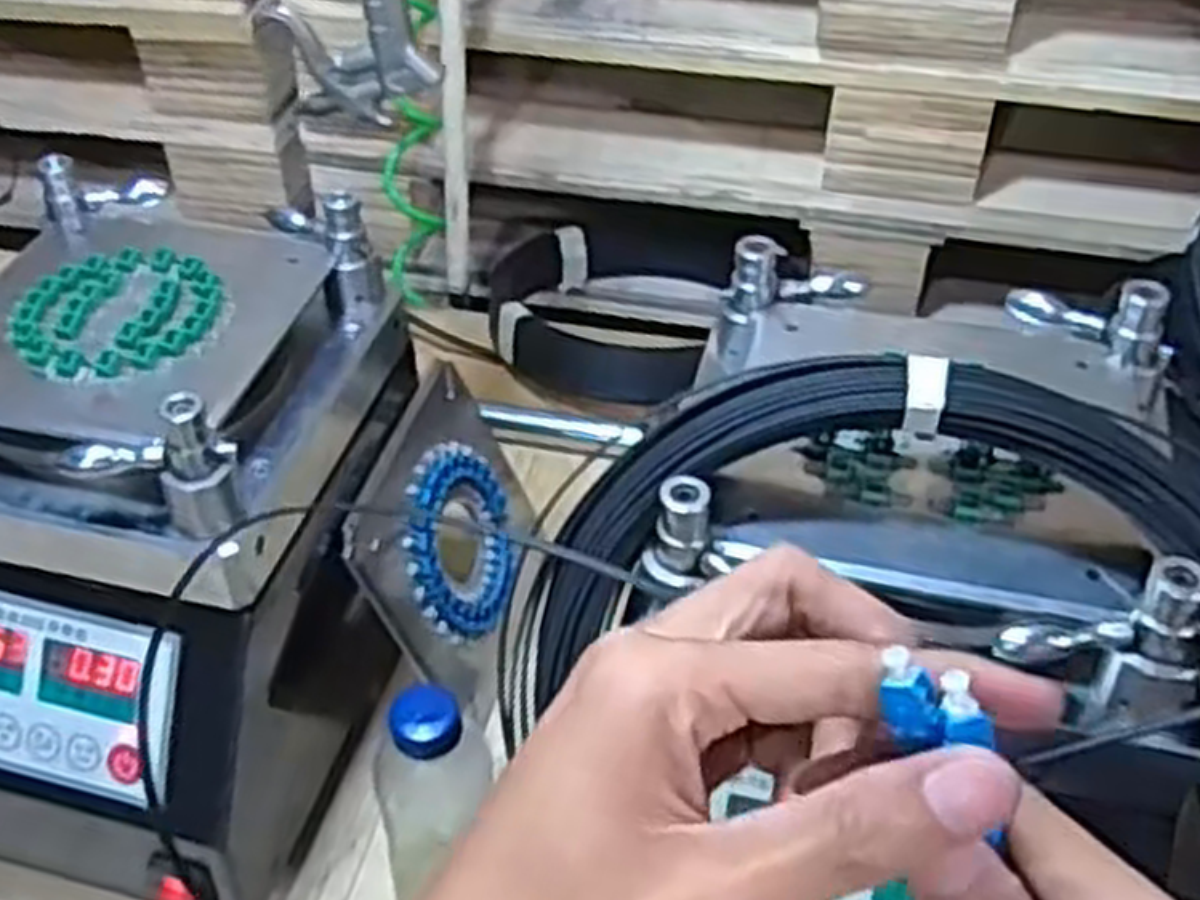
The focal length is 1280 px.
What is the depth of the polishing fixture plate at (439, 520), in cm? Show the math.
Edges: (434, 364), (484, 721)
Physical span: about 21.3 cm
Span in pixels = sqrt((484 - 434)^2 + (721 - 364)^2) = 360 px
Depth = focal length * physical span / span in pixels = 1280 * 21.3 / 360 = 75.7 cm
